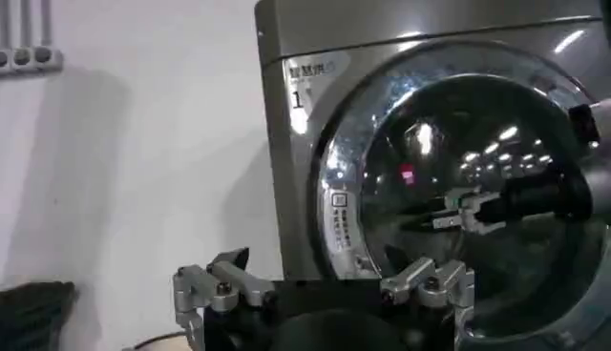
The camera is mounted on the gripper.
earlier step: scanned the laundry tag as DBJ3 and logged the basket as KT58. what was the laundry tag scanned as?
the laundry tag was scanned as DBJ3.
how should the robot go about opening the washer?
grip the edge of the round door and pull it gently outward, keeping the arms clear of its swing.
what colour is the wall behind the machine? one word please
white
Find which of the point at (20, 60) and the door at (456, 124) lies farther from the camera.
The point at (20, 60).
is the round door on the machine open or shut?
the round door looks shut.
